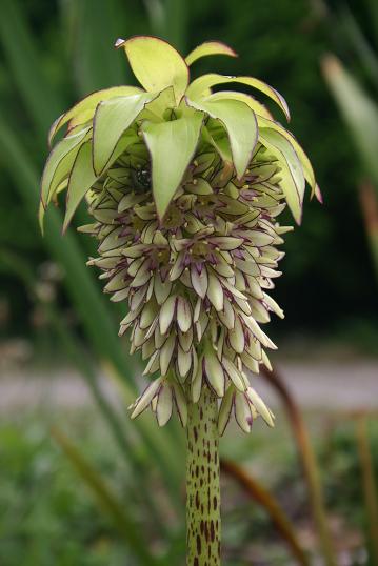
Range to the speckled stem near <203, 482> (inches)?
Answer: 18.5
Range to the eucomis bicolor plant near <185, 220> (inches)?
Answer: 18.9
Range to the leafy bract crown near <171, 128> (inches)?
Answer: 17.6
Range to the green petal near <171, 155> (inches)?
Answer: 17.0
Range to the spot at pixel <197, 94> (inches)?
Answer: 19.4
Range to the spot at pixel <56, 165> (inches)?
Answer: 18.3
